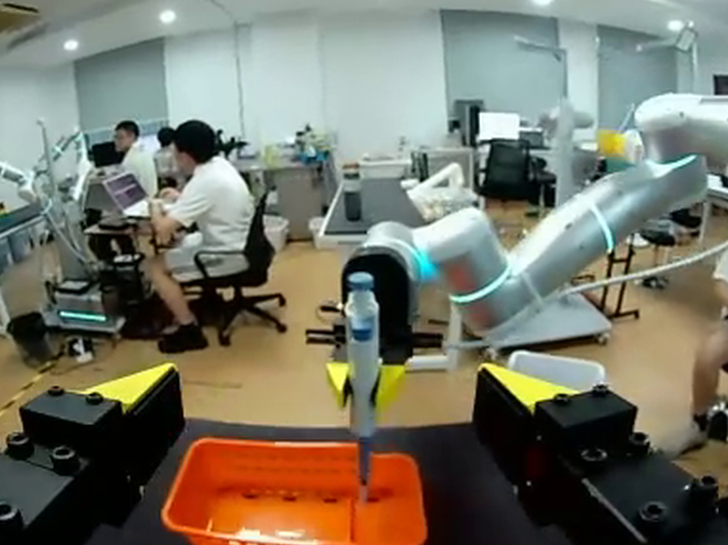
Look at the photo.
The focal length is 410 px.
Prompt: The spot at x=56, y=41 closer than the pipette at x=362, y=352?
Response: No

Prompt: How far is the spot at x=323, y=46 from me, looking through this camera?
Response: 4.43 m

Prompt: Depth check: which is nearer the camera, the spot at x=484, y=69 or the spot at x=543, y=52?
Response: The spot at x=543, y=52

Prompt: Tell me the distance from the camera to the spot at x=113, y=37.
Response: 3.69 m

Prompt: I want to know how far the spot at x=448, y=83 is from the camera.
Response: 4.73 m

Prompt: In this image, is the spot at x=142, y=113 over 2 m away from the camera?
Response: Yes

Prompt: Checking: how far is the pipette at x=362, y=352 from the spot at x=323, y=46?
Response: 5.02 m

Prompt: how far apart the spot at x=448, y=83 and the spot at x=113, y=37
Response: 4.36 m

